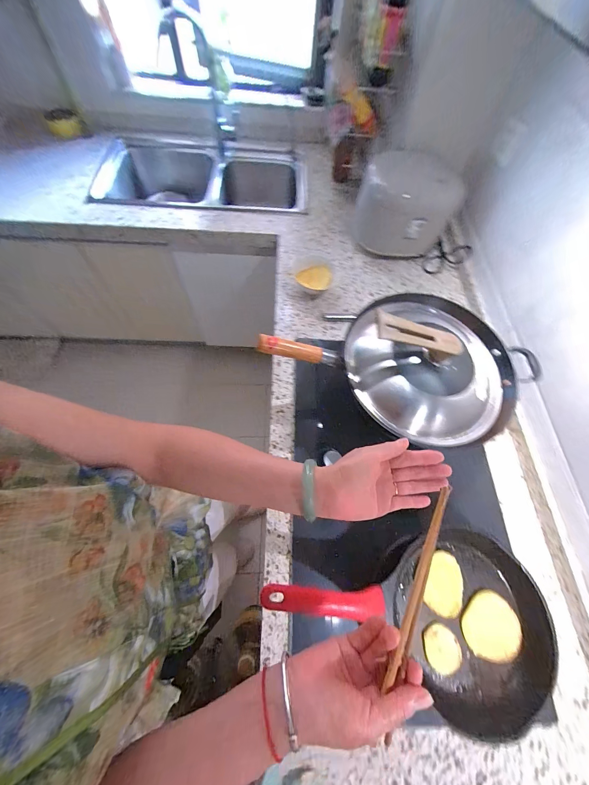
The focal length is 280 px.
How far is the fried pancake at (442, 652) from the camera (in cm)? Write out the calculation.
Endpoints: (442, 624), (442, 676)
Physical span ~ 8.1 cm
Apparent span = 676 - 624 = 52 px
Distance from the camera = focal length * physical span / apparent span = 280 * 8.1 / 52 = 43.6 cm
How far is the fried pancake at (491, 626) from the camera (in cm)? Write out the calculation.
Endpoints: (491, 590), (491, 662)
Physical span ~ 11.6 cm
Apparent span = 662 - 590 = 72 px
Distance from the camera = focal length * physical span / apparent span = 280 * 11.6 / 72 = 45.1 cm
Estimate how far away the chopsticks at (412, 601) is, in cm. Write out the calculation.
Endpoints: (448, 487), (388, 691)
Physical span ~ 20.7 cm
Apparent span = sqrt((448 - 388)**2 + (691 - 487)**2) = 213 px
Distance from the camera = focal length * physical span / apparent span = 280 * 20.7 / 213 = 27.2 cm
